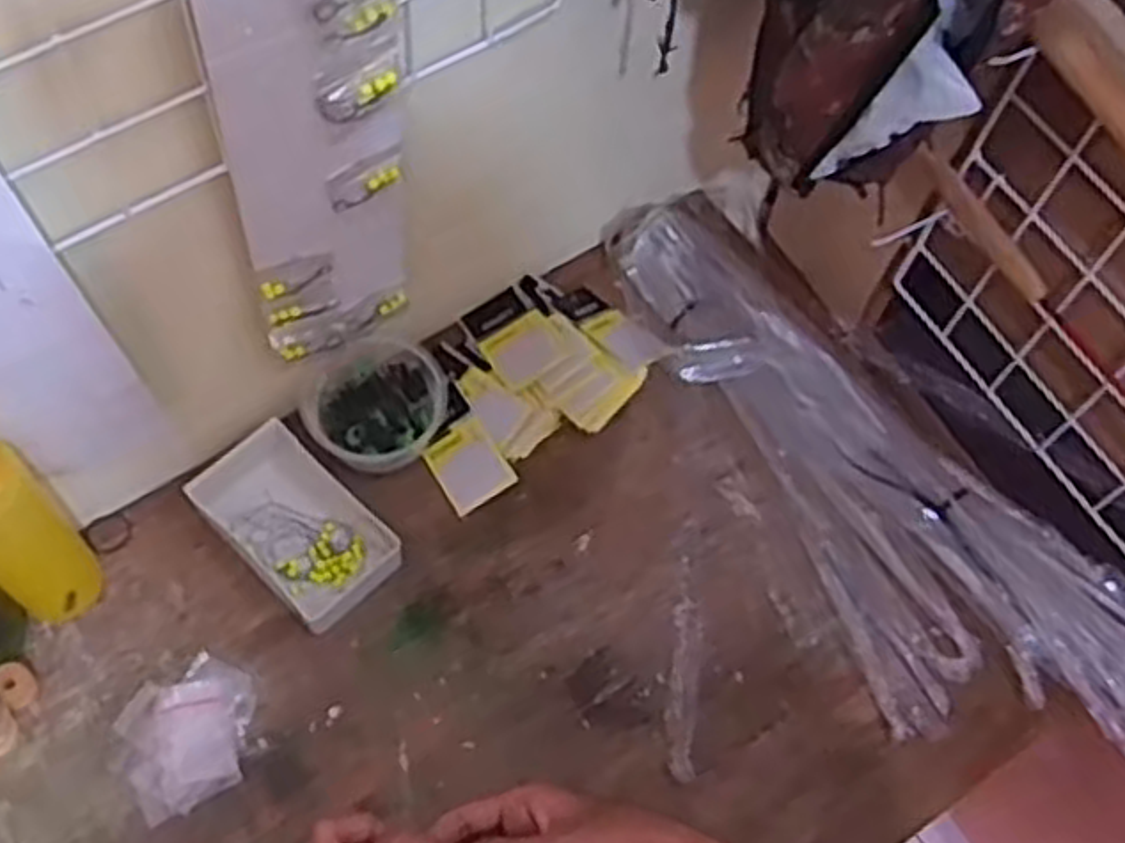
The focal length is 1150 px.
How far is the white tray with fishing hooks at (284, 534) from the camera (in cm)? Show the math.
Edges: (227, 452), (367, 596)
True span ≈ 14.3 cm
Span in pixels = sqrt((367 - 227)^2 + (596 - 452)^2) = 201 px
Depth = focal length * true span / span in pixels = 1150 * 14.3 / 201 = 81.8 cm
